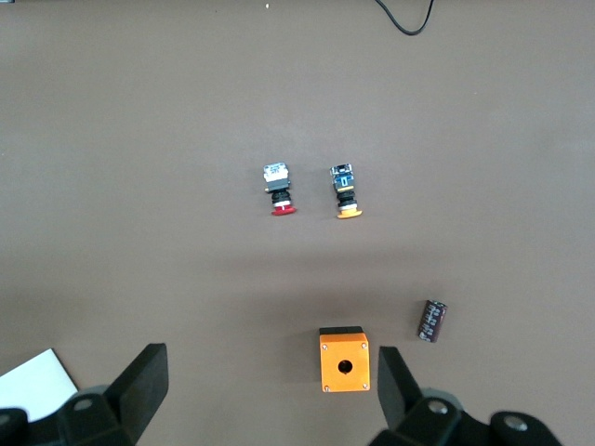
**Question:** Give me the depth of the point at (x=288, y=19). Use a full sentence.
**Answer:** The point at (x=288, y=19) is at a depth of 21.9 inches.

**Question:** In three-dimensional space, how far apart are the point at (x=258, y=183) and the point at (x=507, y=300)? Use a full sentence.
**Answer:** The direct distance between the point at (x=258, y=183) and the point at (x=507, y=300) works out to 17.7 inches.

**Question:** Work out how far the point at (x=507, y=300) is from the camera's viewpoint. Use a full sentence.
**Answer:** The distance between the lens and the point at (x=507, y=300) is 23.1 inches.

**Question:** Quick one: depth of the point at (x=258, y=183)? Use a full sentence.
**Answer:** The depth at the point at (x=258, y=183) is 22.8 inches.

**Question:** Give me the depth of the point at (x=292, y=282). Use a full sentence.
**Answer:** From where the picture was taken, the point at (x=292, y=282) is about 23.3 inches away.

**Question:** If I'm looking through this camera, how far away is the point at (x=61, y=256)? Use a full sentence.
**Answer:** Judging by eye, the point at (x=61, y=256) is 23.5 inches from the camera.

